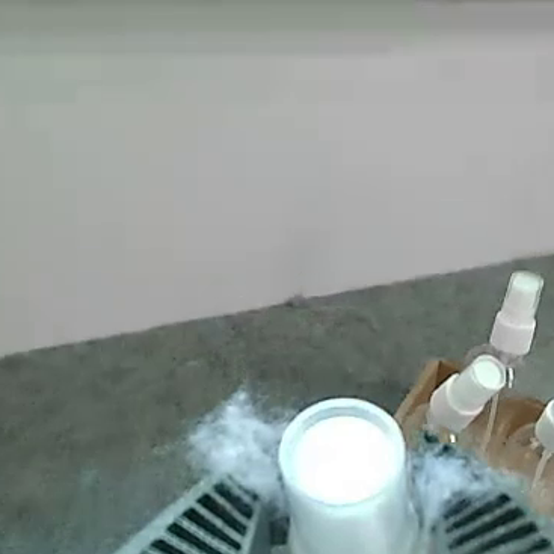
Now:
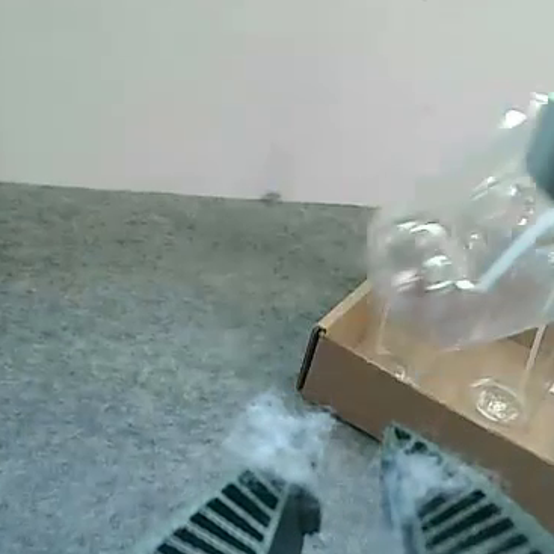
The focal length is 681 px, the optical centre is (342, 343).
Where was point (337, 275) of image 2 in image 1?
[358, 390]
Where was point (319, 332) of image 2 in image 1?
hidden
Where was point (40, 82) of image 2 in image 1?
[77, 277]
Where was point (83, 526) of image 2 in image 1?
out of view
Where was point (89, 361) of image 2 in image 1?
out of view
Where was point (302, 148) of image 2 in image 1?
[318, 262]
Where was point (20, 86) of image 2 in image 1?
[61, 284]
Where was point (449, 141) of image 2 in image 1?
[460, 221]
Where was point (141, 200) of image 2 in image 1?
[180, 337]
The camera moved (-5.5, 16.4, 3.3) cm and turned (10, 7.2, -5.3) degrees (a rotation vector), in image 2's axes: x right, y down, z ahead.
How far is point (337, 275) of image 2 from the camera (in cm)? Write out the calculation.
Match in image 1: (358, 390)
Lens distortion: small
Corrected for the turn = (358, 390) rotated by (-10, -7.2, 5.3) degrees = (261, 510)
Parallax in y = 510 − 275 = 235 px
Pixels from centre = 510 − 343 = 167 px
Depth = (focal length × move down − pixels from centre × move ahead) ÷ parallax = (681 × 16.4 − 167 × 3.3) ÷ 235 = (11168.4 − 551.1) ÷ 235 = 10617.3 ÷ 235 = 45.2 cm
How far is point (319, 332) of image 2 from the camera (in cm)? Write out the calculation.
Match in image 1: hidden, so can't triangulate
Depth by eye ≈ 31.8 cm
